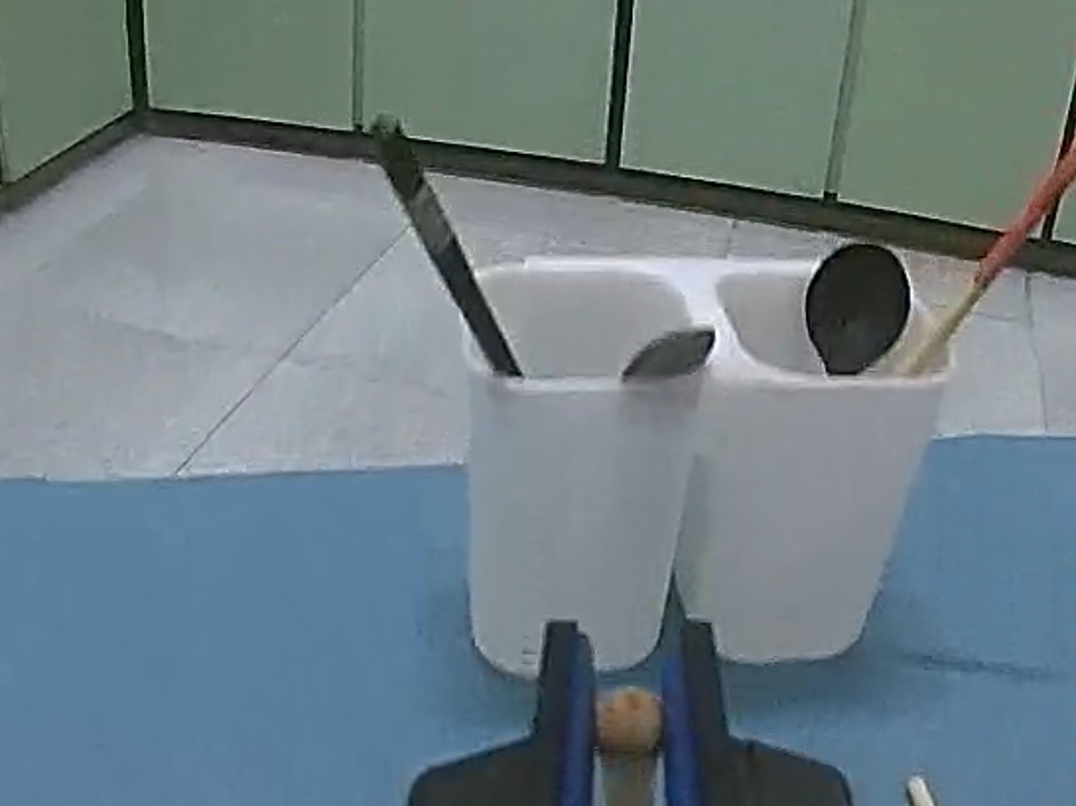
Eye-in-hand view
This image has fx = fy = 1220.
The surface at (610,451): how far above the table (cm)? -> Around 10.0 cm.
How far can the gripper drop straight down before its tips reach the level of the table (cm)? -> Around 20.3 cm.
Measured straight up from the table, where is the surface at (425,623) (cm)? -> Around 0.0 cm.
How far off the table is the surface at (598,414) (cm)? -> Around 11.3 cm.
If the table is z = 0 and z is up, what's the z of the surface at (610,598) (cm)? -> Around 3.8 cm.
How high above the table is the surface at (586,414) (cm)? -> Around 11.3 cm.
